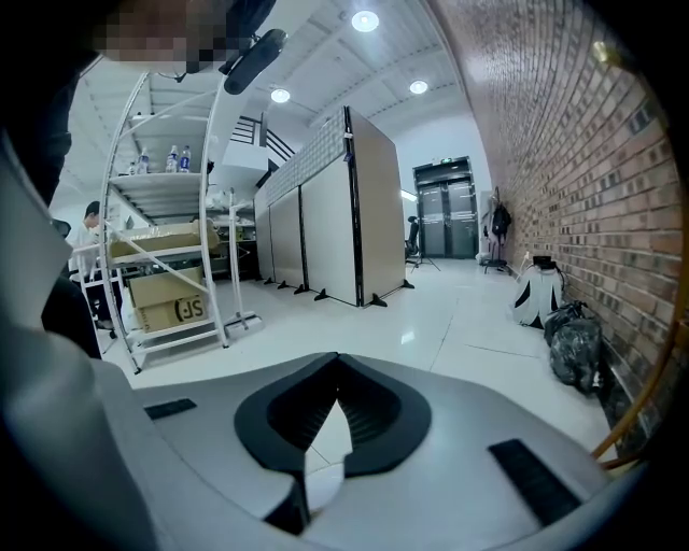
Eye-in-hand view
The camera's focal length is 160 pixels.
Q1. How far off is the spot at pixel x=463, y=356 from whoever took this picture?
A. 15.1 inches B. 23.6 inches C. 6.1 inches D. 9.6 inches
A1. B. 23.6 inches

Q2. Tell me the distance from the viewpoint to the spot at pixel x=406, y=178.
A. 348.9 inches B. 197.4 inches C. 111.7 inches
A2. B. 197.4 inches

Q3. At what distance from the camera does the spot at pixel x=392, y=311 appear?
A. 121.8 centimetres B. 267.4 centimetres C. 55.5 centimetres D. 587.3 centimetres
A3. A. 121.8 centimetres

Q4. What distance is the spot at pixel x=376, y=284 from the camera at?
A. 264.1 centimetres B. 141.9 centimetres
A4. B. 141.9 centimetres

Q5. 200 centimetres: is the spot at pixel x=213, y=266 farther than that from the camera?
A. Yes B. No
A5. A. Yes

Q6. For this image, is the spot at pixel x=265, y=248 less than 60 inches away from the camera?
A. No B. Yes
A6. A. No

